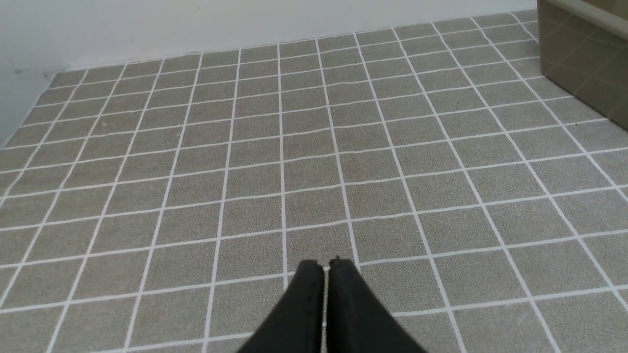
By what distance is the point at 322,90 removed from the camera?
17.49 inches

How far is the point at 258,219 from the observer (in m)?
0.320

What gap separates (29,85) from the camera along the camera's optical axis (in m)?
0.503

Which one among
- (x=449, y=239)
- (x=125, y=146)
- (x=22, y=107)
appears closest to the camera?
(x=449, y=239)

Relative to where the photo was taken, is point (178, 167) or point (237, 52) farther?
point (237, 52)

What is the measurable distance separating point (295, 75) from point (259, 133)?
104 millimetres

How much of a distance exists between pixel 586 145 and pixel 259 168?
26.0 cm

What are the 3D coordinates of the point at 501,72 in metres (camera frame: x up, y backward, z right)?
(0.109, -0.443, 0.184)

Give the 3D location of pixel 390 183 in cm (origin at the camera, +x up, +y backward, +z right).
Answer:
(-0.1, -33.7, 5.7)

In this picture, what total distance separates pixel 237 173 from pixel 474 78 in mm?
252

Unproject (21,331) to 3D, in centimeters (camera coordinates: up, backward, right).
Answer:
(-9.0, -26.6, -17.6)

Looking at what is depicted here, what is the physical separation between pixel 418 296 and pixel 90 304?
0.201 metres

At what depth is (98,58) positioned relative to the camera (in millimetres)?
529

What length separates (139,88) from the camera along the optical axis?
0.476 meters

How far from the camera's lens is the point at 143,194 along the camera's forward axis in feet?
1.145

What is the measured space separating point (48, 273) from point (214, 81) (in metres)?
0.256

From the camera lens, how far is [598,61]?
1.133ft

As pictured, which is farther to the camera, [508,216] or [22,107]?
[22,107]

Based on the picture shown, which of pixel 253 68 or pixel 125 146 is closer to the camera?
pixel 125 146

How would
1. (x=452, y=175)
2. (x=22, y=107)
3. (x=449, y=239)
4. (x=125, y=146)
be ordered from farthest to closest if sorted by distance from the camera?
1. (x=22, y=107)
2. (x=125, y=146)
3. (x=452, y=175)
4. (x=449, y=239)

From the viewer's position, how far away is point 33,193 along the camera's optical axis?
1.182 ft

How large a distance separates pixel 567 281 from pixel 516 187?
0.271ft

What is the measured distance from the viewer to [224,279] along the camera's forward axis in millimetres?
283
